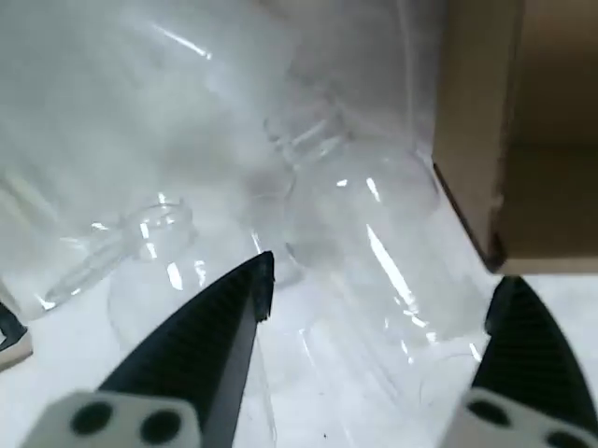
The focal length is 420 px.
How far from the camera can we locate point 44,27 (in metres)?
0.137

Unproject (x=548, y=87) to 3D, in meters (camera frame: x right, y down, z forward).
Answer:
(0.079, -0.045, 0.139)

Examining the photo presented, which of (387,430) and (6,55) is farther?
(387,430)

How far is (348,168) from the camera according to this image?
154 millimetres

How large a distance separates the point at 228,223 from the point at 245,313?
0.191ft

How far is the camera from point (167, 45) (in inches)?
5.43

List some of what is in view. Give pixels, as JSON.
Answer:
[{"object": "clear bottle", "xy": [374, 233]}]

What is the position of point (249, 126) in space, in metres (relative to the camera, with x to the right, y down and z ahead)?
(-0.021, -0.034, 0.148)

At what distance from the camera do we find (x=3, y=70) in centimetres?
14.2

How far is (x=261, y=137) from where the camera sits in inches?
5.88

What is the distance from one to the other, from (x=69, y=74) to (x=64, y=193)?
0.045m

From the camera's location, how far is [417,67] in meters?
0.138

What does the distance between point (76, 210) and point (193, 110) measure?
0.207ft

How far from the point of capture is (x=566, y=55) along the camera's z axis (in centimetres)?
13.5

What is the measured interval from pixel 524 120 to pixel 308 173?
7.6 centimetres

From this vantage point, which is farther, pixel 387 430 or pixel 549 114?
pixel 387 430

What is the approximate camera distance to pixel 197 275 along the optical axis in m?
0.175
